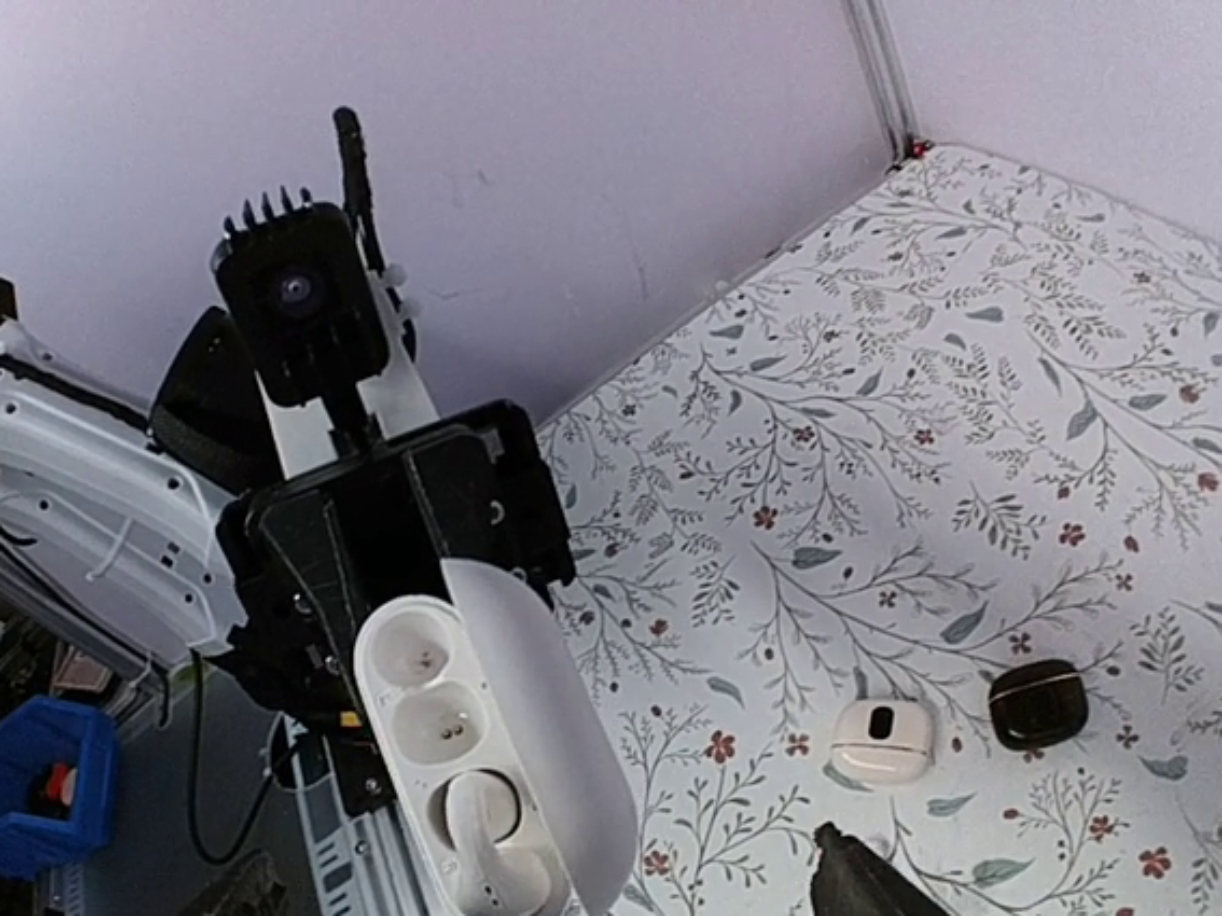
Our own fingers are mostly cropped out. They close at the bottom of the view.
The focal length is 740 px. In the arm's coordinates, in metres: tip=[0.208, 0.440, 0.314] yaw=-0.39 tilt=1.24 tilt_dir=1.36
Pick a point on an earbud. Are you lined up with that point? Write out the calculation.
Earbud: pixel (501, 884)
Spot straight below the gripper: (576, 900)
Error right in the image ≈ -0.015 m
Error up in the image ≈ 0.005 m
Image right, in the arm's axes = (cos(yaw), sin(yaw)) = (cos(-0.39), sin(-0.39)) = (0.925, -0.380)
Image up, in the arm's axes = (-sin(yaw), cos(yaw)) = (0.380, 0.925)
Move = error right × image right + error up × image up = -0.015 × (0.925, -0.380) + 0.005 × (0.380, 0.925) = (-0.012, 0.010) m
Target = tip + move = (0.208, 0.440) + (-0.012, 0.010) = (0.196, 0.450) m
Length of the move = √((-0.012)² + 0.010²) = 0.016 m
Lined up (within 0.02 m)? 0.016 < 0.02, so yes
